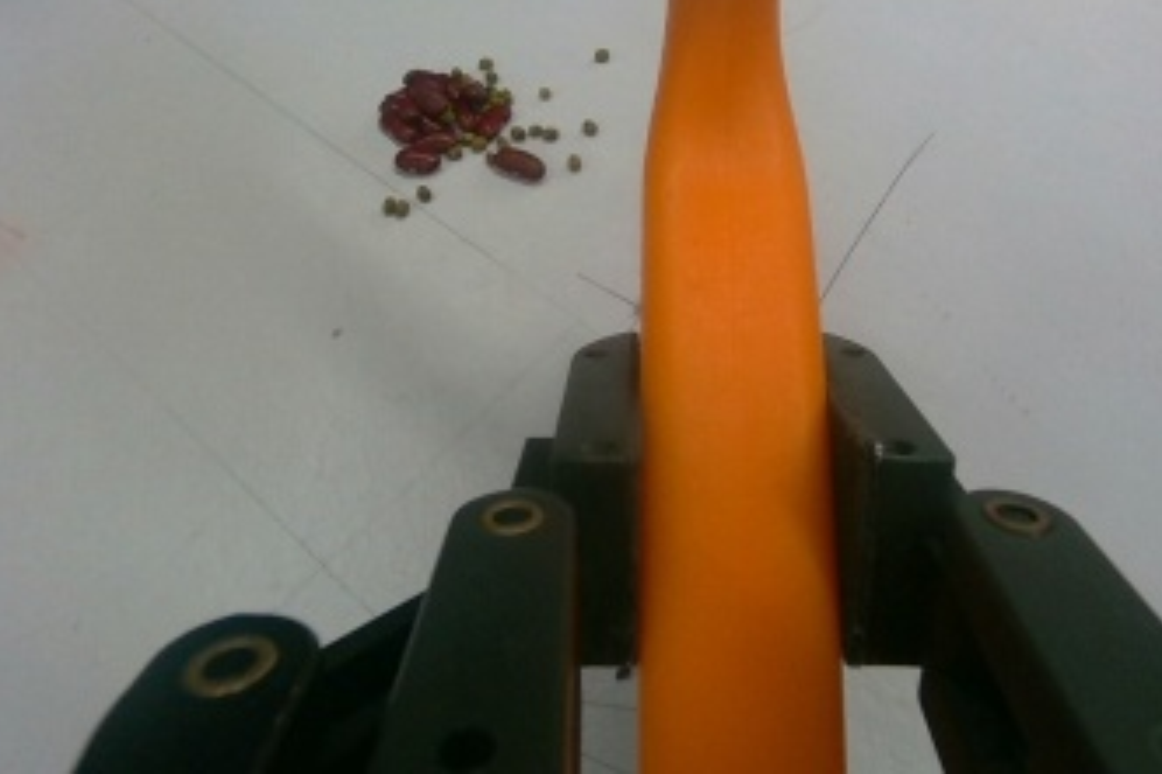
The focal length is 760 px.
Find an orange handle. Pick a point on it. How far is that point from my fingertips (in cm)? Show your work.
Where the fingertips would meet: pixel (709, 397), depth ≈ 11.2 cm
Orange handle: pixel (740, 646), depth ≈ 7.9 cm
Ahead = object depth - fingertip depth = 7.9 - 11.2 = -3.3 cm
Right of the fingertips ≈ 0.1 cm
Down from the fingertips ≈ 2.4 cm
Distance = sqrt(ahead^2 + right^2 + down^2) = sqrt((-3.3)^2 + 0.1^2 + 2.4^2) = 4.1 cm
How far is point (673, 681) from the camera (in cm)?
7.9
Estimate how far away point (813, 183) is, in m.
0.252
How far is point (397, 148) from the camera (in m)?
0.254
